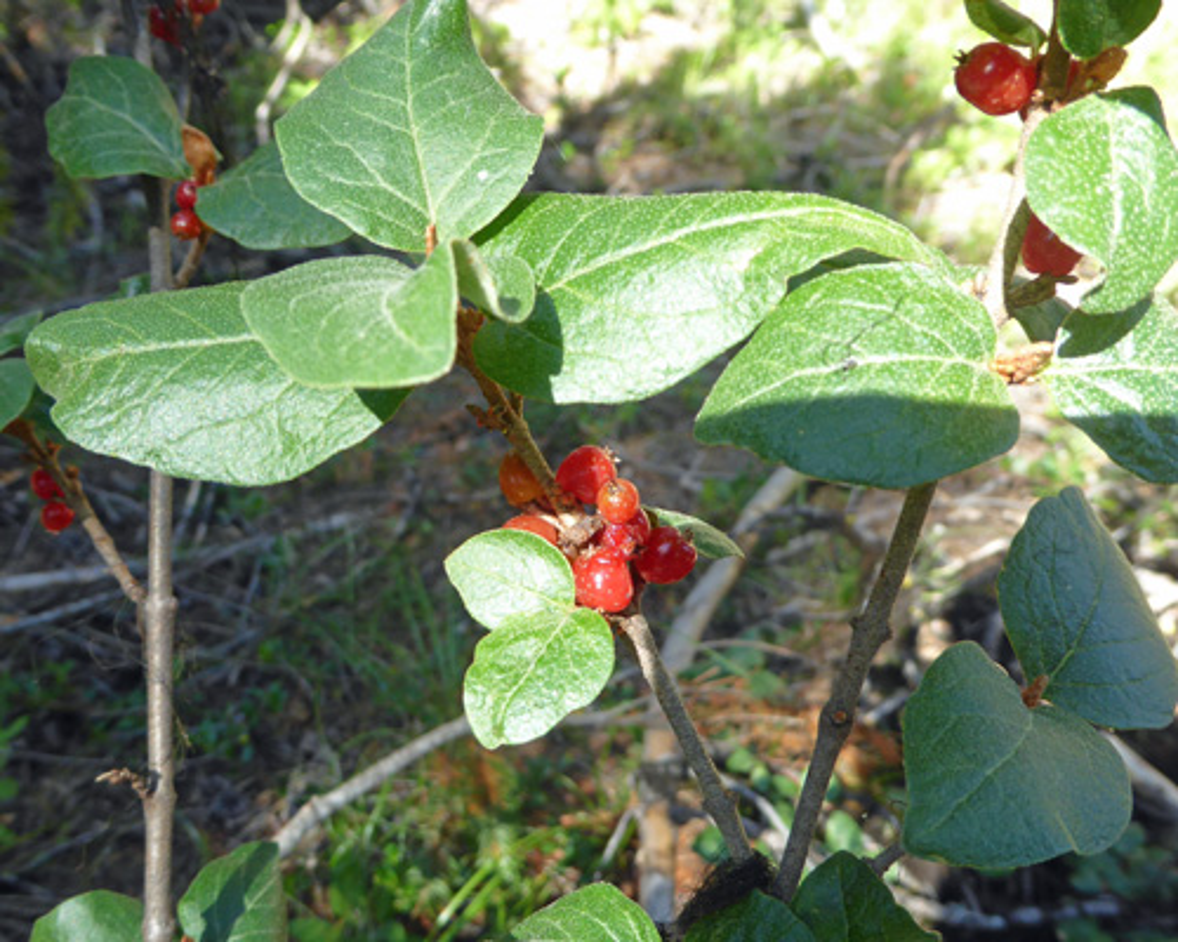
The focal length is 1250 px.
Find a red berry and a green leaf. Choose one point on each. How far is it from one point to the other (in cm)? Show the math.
Red berry: pixel (995, 78), depth ≈ 11.8 cm
Green leaf: pixel (660, 283), depth ≈ 11.0 cm
Offset in the image plane ≈ 3.8 cm
Depth offset = 11.8 − 11.0 = 0.8 cm
Distance = √(offset in the image plane² + depth offset²) = √(3.8² + 0.8²) = 3.9 cm
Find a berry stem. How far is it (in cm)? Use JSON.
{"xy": [686, 735], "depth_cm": 14.1}
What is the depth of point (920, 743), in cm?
12.4
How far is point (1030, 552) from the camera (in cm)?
14.6
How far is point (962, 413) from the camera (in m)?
0.11
